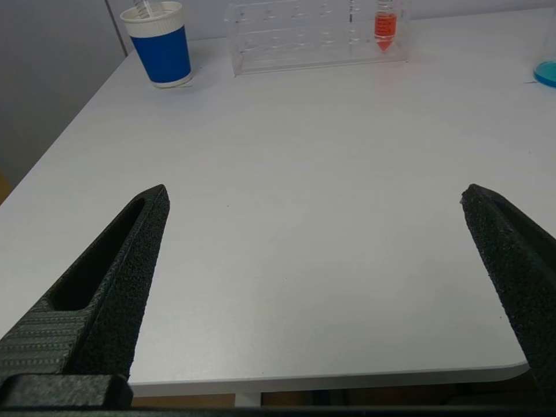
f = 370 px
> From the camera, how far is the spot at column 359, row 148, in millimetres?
Approx. 362 millimetres.
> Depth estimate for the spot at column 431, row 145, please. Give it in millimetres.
Approx. 354 millimetres.
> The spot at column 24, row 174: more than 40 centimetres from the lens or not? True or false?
True.
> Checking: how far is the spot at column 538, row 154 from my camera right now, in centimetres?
Approx. 32.6 centimetres.
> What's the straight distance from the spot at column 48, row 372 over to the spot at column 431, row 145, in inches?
Approx. 14.0 inches.
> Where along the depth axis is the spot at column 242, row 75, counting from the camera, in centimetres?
Approx. 52.8 centimetres.
